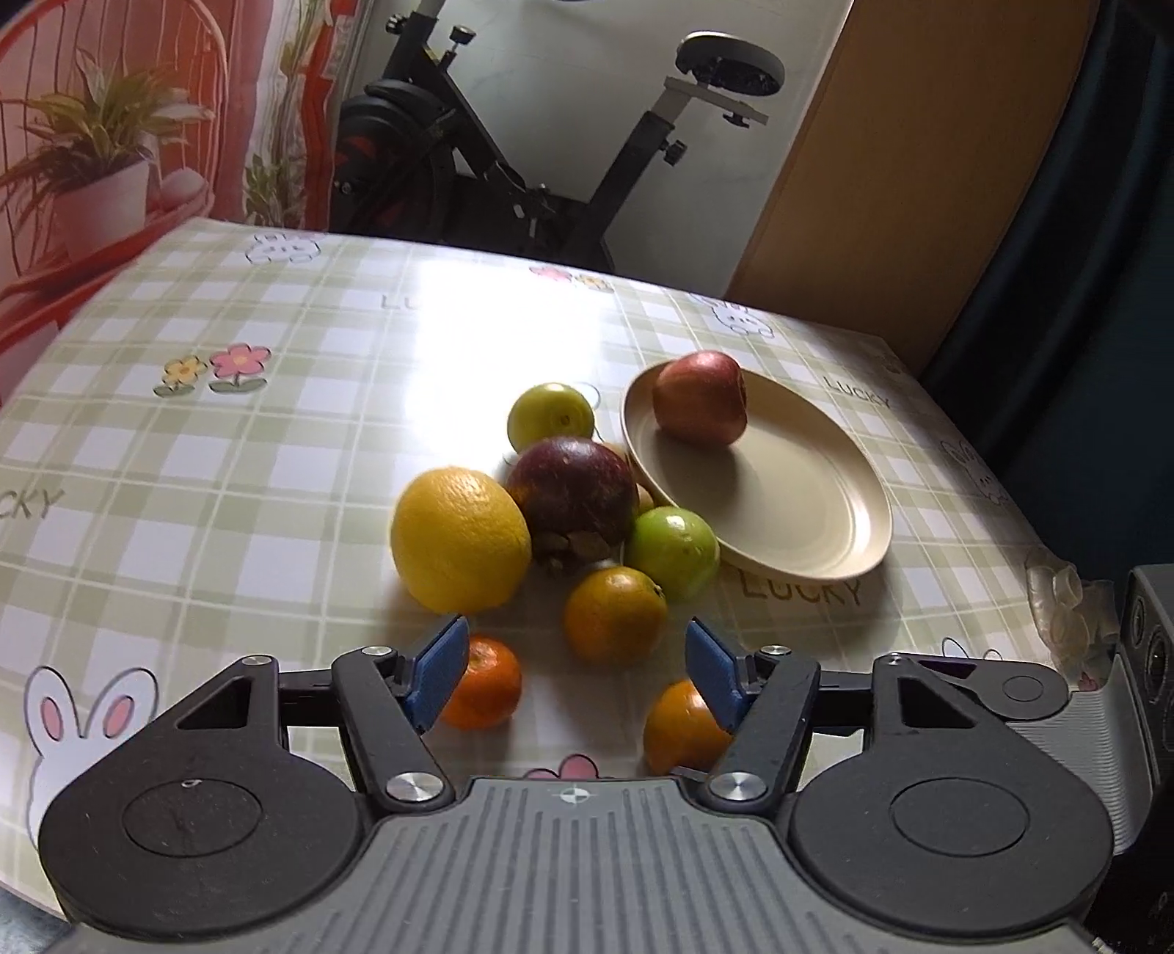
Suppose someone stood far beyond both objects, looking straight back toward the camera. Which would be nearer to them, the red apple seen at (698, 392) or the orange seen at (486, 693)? The red apple.
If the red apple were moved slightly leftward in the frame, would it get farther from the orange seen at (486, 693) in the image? No.
